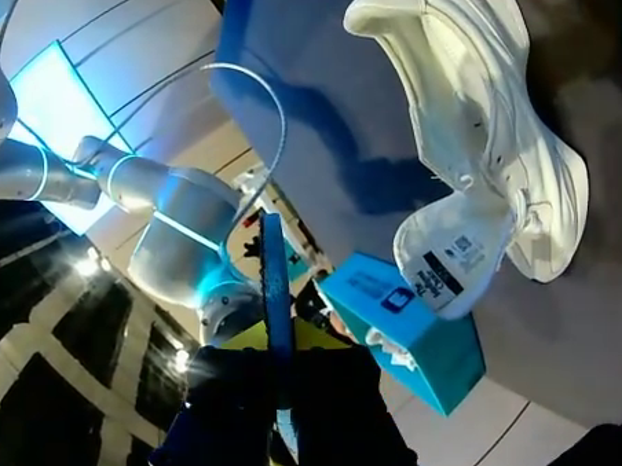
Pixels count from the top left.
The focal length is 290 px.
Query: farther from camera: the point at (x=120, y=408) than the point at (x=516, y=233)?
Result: yes
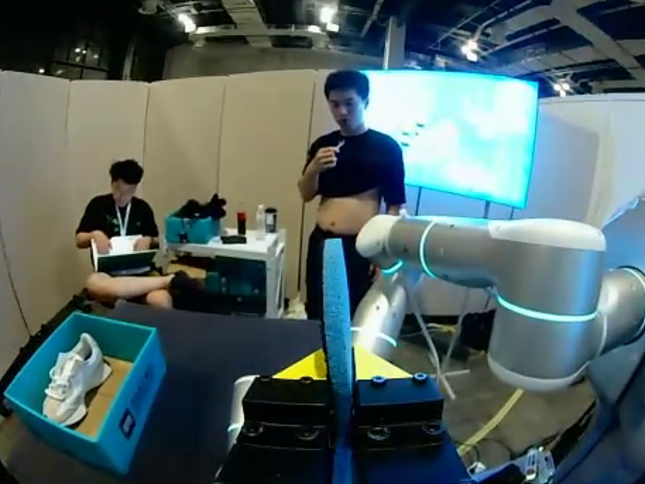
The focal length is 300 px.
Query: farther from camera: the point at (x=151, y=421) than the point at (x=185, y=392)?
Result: no
